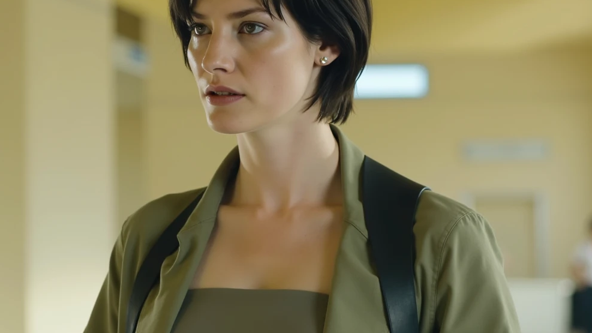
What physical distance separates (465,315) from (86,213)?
4.73m

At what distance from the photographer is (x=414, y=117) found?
19.6 m

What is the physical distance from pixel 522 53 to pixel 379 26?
3.33 metres

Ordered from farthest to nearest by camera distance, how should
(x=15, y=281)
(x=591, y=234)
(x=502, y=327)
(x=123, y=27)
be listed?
1. (x=123, y=27)
2. (x=591, y=234)
3. (x=15, y=281)
4. (x=502, y=327)

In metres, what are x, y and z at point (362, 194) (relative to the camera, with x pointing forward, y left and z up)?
(1.87, -0.12, -0.05)

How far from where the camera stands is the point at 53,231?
5765 millimetres

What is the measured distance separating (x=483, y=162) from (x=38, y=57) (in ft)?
48.7

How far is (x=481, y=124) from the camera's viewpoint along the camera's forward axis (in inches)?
771

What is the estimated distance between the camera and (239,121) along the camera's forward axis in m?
1.78

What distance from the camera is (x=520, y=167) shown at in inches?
768

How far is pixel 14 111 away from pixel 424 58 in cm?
1475

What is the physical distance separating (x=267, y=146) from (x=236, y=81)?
0.61 feet

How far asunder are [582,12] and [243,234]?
52.0 feet

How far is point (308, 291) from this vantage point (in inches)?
70.6

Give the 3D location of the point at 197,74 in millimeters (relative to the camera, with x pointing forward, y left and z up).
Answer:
(1835, 184, 171)

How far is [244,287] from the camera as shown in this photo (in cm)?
185

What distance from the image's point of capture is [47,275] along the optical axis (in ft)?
18.7

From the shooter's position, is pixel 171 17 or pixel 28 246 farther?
pixel 28 246

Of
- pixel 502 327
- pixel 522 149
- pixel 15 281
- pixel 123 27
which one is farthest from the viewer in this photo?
pixel 522 149

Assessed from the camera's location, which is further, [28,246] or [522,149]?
[522,149]

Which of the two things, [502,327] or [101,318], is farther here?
[101,318]

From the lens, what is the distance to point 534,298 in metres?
16.6

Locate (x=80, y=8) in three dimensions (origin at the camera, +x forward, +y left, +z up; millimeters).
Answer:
(6072, 1333, 978)
